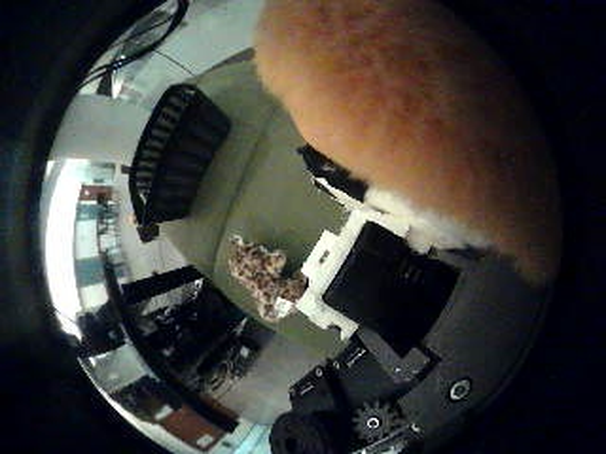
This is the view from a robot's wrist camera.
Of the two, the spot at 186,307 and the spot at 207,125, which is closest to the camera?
spot at 207,125
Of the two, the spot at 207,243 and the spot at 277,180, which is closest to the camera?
spot at 277,180
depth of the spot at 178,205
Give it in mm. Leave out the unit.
308
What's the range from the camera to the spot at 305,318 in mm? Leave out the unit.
278
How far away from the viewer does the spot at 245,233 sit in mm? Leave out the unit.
305
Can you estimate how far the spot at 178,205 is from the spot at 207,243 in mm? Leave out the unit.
131
